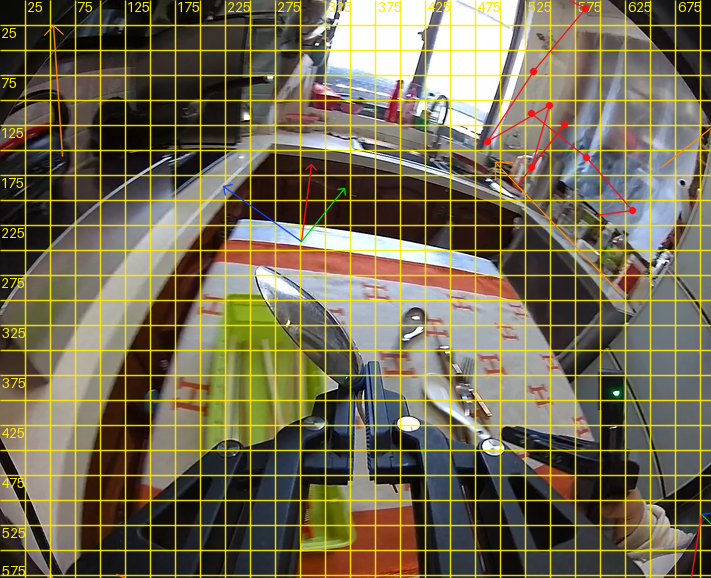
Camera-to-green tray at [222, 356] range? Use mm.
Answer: 281 mm
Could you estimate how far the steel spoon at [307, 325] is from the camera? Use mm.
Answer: 117 mm
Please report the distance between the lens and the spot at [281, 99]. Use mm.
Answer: 876 mm
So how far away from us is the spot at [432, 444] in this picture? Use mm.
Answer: 70 mm
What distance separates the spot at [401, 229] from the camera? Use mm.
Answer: 1094 mm
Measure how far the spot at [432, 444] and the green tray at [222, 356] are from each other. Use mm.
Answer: 273 mm
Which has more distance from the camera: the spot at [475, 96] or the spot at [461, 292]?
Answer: the spot at [475, 96]
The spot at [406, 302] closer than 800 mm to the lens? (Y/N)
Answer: Y
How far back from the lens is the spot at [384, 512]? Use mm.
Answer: 222 mm
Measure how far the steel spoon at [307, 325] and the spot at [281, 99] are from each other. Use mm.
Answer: 1170 mm
